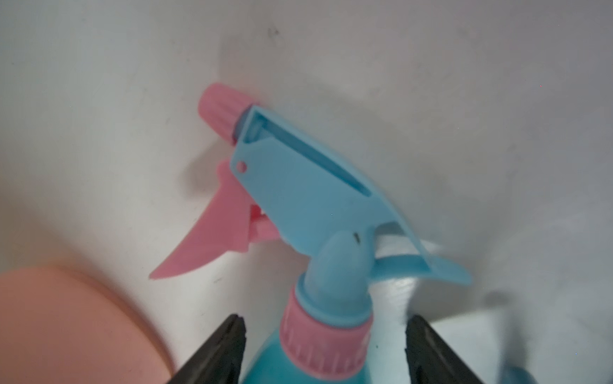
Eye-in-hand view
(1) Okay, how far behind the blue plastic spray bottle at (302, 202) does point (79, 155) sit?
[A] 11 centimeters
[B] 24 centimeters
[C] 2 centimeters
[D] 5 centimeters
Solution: [D] 5 centimeters
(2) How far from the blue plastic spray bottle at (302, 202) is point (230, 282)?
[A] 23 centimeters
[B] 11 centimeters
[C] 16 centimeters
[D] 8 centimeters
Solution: [D] 8 centimeters
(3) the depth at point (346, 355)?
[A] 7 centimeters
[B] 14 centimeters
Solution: [A] 7 centimeters
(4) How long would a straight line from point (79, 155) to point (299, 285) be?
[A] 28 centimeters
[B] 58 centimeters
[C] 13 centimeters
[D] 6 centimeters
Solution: [C] 13 centimeters
